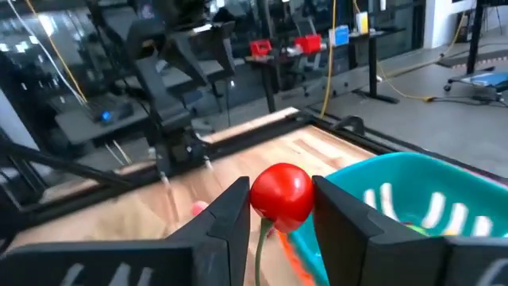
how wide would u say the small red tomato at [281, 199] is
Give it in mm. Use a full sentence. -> The real-world width of the small red tomato at [281, 199] is close to 23 millimeters.
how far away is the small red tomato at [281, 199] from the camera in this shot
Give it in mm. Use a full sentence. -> The estimated depth of the small red tomato at [281, 199] from the camera is 92 millimeters.
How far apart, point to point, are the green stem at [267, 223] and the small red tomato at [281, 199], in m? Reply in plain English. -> Straight-line distance, the green stem at [267, 223] to the small red tomato at [281, 199]: 0.013 meters.
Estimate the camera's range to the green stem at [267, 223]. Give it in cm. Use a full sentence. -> The range from the camera to the green stem at [267, 223] is 9.8 centimeters.
